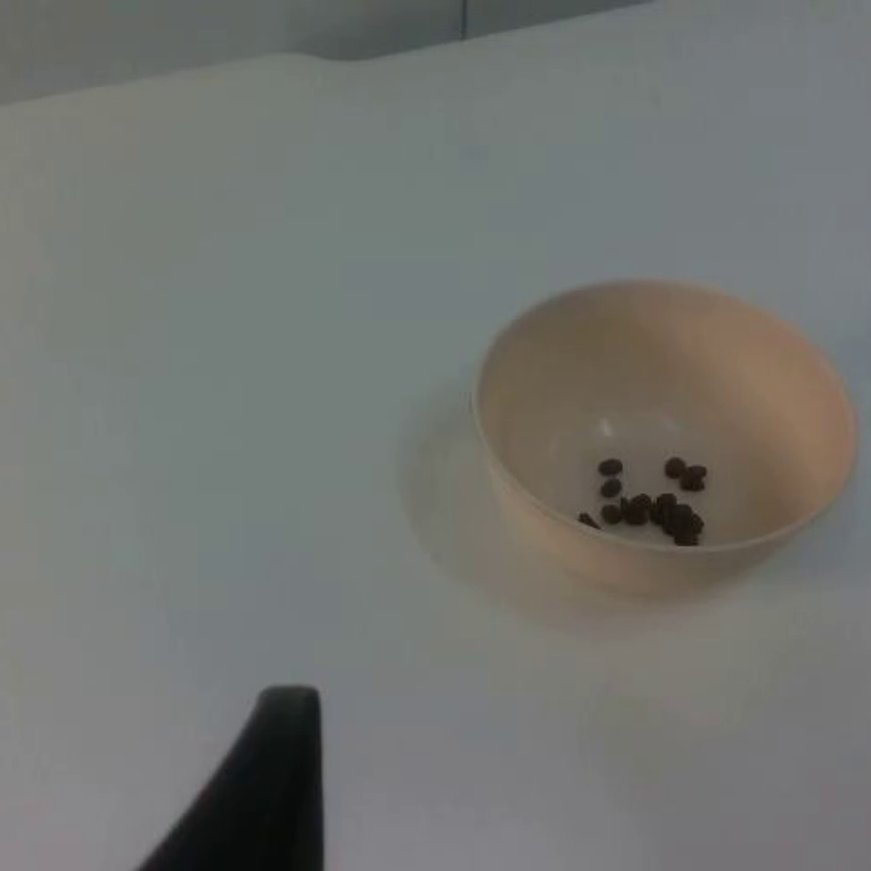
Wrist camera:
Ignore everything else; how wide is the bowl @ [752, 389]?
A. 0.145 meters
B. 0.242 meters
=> A.
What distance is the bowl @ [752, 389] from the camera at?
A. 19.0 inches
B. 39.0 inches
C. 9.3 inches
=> A.
